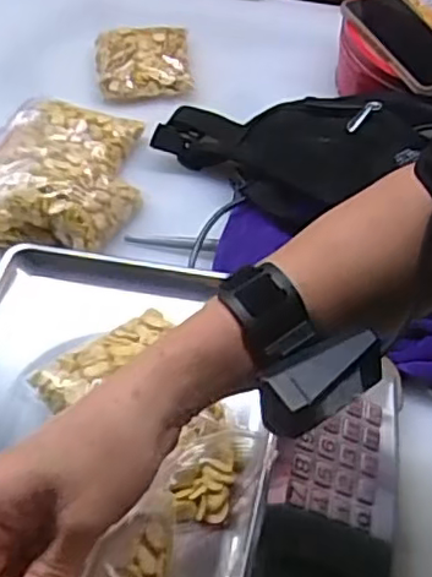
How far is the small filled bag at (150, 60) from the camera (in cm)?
89.3
